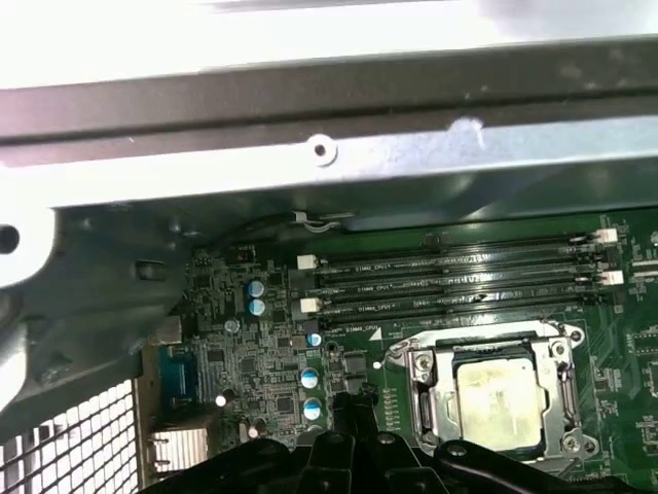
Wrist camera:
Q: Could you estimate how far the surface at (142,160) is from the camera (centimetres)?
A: 6.3 centimetres.
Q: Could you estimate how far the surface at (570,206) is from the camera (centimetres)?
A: 19.5 centimetres.
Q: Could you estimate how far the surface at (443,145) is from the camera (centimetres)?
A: 6.4 centimetres.
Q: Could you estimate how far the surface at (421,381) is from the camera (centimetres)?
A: 20.5 centimetres.
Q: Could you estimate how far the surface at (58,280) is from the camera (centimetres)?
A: 8.5 centimetres.
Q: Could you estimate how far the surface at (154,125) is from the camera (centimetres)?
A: 6.2 centimetres.
